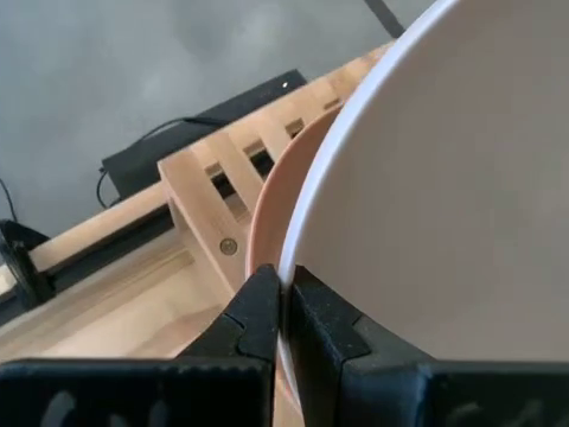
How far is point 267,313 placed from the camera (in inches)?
2.93

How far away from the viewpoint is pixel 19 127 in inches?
45.88

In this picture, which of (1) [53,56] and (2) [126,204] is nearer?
(2) [126,204]

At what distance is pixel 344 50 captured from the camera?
4.869 ft

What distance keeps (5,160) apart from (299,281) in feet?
4.512

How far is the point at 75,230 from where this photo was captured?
32.8cm

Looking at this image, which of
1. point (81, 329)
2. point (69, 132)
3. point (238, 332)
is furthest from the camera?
point (69, 132)

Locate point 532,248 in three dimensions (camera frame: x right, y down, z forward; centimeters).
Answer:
(9.0, 1.3, 14.7)

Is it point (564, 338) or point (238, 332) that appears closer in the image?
point (238, 332)

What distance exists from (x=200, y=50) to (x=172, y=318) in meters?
1.251

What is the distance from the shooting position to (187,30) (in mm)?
1370

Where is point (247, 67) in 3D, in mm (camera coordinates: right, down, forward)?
(-137, -529, 1384)

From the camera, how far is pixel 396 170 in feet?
0.379

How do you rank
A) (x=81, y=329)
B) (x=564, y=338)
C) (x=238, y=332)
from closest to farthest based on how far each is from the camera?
(x=238, y=332) < (x=564, y=338) < (x=81, y=329)

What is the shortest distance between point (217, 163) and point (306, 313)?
13.5cm

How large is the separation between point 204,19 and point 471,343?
1.506 metres

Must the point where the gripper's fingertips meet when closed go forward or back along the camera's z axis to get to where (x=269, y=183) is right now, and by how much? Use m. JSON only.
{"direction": "forward", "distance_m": 0.063}

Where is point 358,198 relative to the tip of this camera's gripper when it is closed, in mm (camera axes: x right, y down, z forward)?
(21, -24, 4)

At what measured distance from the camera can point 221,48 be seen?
54.37 inches

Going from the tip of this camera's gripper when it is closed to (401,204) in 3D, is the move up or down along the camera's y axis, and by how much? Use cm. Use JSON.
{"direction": "up", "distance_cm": 2.3}

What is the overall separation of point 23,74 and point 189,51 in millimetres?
563

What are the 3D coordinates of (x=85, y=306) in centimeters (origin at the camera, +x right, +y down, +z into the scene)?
(-17.4, 8.2, 32.0)

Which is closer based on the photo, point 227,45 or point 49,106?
point 49,106

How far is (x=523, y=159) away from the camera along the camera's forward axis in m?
0.131

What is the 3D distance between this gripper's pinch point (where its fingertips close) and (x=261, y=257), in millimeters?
57

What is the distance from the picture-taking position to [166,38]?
134.6cm

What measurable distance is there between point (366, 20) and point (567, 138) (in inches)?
63.09
